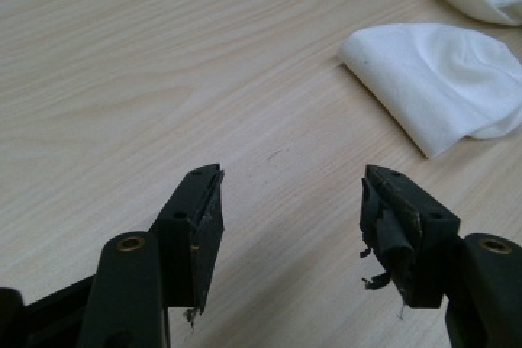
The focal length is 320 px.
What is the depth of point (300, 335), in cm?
11.4
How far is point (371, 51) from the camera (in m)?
0.174
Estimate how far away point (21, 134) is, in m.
0.143
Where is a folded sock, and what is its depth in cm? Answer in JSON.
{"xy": [442, 81], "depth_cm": 17.3}
